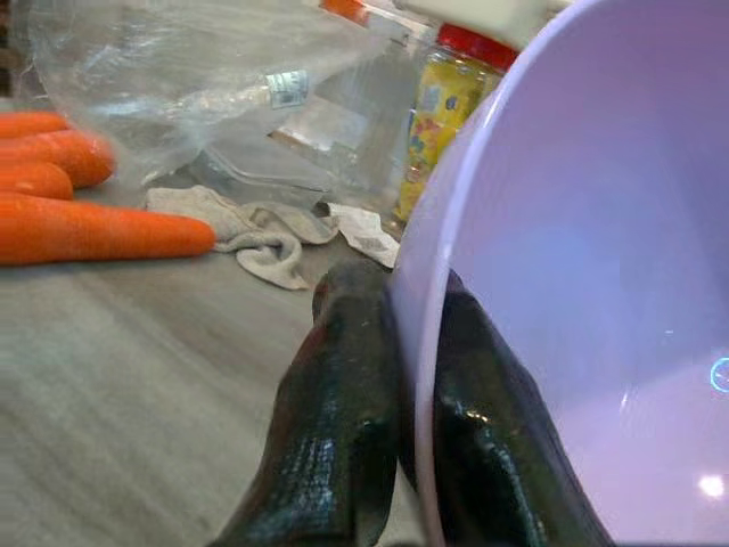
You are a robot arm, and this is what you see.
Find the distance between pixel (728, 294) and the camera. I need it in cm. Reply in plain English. It's 14.1 centimeters away.
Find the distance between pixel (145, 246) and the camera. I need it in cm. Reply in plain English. It's 31.0 centimeters away.
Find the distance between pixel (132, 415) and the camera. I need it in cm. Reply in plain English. It's 21.5 centimeters away.
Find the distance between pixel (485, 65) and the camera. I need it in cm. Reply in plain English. It's 51.8 centimeters away.
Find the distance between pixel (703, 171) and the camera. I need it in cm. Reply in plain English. It's 12.9 centimeters away.
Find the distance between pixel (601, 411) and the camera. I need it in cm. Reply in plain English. It's 13.8 centimeters away.
